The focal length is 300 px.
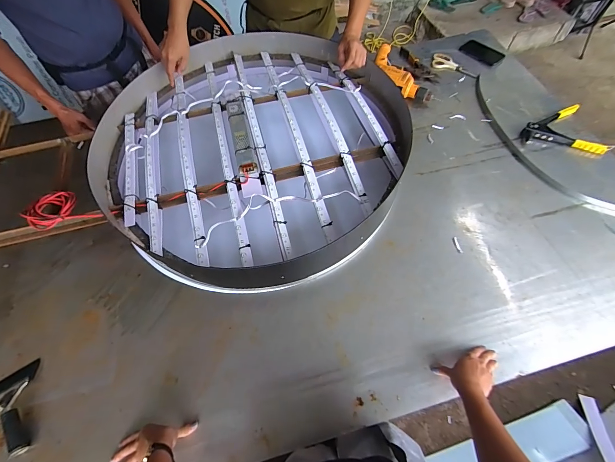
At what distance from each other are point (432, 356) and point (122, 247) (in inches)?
33.87

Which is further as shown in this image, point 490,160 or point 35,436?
point 490,160

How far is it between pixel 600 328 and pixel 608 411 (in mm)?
964

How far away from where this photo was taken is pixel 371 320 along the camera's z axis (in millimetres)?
710

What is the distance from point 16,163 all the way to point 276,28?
0.983m

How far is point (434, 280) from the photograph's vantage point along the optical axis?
749mm

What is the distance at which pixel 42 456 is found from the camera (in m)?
0.626

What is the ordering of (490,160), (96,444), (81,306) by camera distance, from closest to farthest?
(96,444)
(81,306)
(490,160)

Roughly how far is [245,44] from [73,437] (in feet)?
4.124

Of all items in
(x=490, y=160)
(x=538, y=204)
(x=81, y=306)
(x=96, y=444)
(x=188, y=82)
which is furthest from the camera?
(x=188, y=82)

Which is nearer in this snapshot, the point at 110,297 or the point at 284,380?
the point at 284,380

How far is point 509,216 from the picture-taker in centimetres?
86.6

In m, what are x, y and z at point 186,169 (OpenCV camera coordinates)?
(-0.333, -0.170, 0.826)

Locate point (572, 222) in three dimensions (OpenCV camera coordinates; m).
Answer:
(0.754, -0.024, 0.852)

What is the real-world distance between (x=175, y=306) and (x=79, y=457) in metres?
0.337

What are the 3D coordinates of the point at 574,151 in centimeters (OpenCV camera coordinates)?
(90.6, -27.1, 101.4)

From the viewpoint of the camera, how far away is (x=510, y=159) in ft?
3.284

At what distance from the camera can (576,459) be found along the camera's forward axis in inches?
43.88

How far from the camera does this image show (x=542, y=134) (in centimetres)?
102.1

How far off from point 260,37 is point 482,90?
2.892 ft

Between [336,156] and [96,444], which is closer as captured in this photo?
[96,444]

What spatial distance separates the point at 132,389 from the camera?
671mm

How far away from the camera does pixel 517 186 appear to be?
0.937 m
